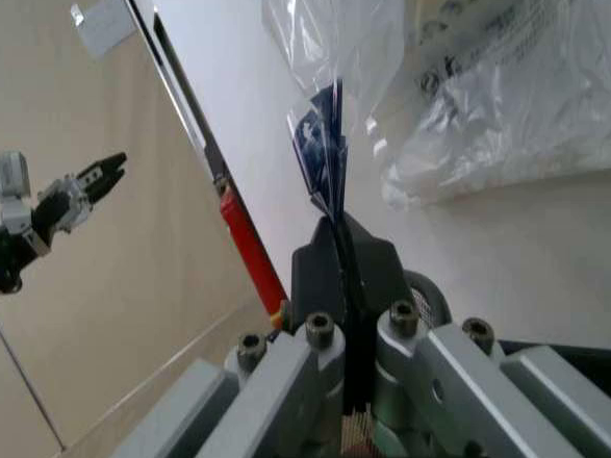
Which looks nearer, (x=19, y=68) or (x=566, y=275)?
(x=566, y=275)

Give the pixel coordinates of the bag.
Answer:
(357, 43)

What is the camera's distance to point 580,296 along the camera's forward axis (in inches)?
16.25

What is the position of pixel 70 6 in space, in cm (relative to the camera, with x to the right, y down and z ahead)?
(-138.6, -98.1, 196.5)

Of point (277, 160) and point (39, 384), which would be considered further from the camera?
point (39, 384)

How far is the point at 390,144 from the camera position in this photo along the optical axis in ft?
1.543

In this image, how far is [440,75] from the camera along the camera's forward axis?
0.388 m

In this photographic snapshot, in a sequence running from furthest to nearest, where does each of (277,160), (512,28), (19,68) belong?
1. (19,68)
2. (277,160)
3. (512,28)

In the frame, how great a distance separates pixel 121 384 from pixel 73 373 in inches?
10.83

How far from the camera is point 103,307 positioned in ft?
6.604

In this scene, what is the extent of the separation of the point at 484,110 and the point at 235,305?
6.749 ft

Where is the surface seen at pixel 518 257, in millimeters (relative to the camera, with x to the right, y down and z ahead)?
(279, 28, 445)

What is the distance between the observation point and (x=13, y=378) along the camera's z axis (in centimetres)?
198.4

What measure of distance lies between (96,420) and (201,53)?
1989mm

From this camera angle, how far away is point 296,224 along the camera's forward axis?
2.736 feet

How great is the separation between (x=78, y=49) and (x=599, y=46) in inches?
95.60

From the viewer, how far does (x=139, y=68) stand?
82.18 inches

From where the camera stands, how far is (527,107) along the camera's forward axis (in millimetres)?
338
